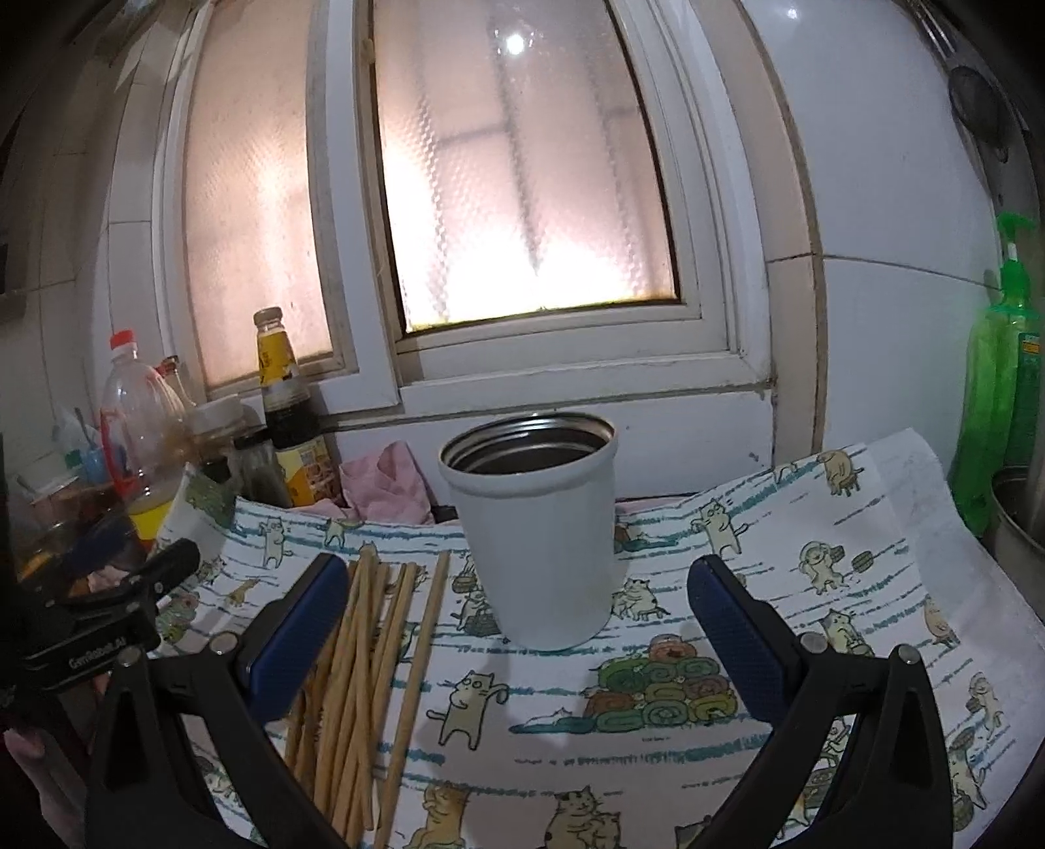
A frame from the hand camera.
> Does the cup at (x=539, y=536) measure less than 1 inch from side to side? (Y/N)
N.
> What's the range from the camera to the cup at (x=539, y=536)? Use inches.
6.8
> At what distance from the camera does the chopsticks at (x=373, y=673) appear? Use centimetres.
19.7
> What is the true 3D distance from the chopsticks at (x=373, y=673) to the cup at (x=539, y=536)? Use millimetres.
138
